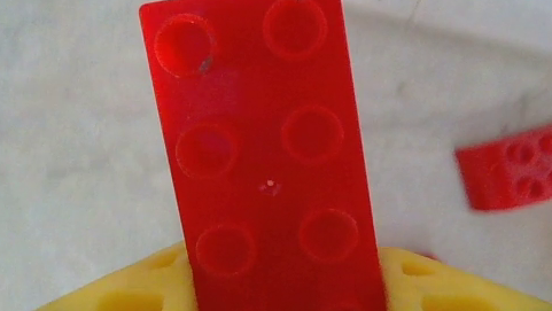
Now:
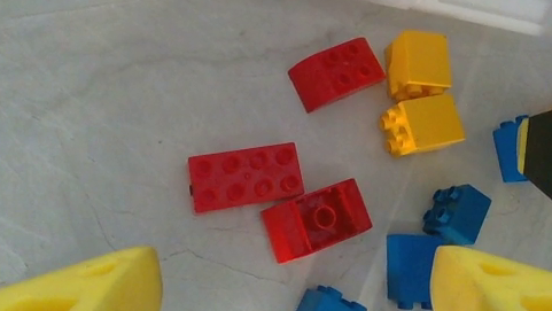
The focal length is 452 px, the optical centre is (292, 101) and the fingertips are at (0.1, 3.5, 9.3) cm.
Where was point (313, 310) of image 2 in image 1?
out of view
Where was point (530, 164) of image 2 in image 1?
out of view
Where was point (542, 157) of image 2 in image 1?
out of view
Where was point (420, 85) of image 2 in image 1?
out of view
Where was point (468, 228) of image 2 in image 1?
out of view
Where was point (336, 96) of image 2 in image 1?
[519, 204]
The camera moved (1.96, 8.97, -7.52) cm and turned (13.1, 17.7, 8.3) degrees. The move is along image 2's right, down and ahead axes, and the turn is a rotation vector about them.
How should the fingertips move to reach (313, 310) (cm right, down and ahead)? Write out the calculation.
Match in image 1: out of view, so can't triangulate
Estimated depth ≈ 23.7 cm
Right of the camera = (x − centre x) × depth / focal length = (313 − 292) × 23.7 / 452 = 1.1 cm
Down from the camera = (y − centre y) × depth / focal length = (310 − 101) × 23.7 / 452 = 11.0 cm
From the fingertips = (right, down, depth) − fingertips = (1.1, 11.0, 23.7) − (0.1, 3.5, 9.3) = (1.0, 7.5, 14.4) cm
Would closing now pinch that exact spot? no
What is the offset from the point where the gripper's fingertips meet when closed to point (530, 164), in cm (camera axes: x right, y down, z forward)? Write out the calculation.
Match in image 1: out of view, so can't triangulate
Estimated depth ≈ 26.7 cm
Right of the camera ≈ 14.2 cm
Down from the camera ≈ 3.8 cm
From the fingertips = (right, down, depth) − fingertips = (14.2, 3.8, 26.7) − (0.1, 3.5, 9.3) = (14.1, 0.3, 17.4) cm
Would closing now pinch that exact spot? no
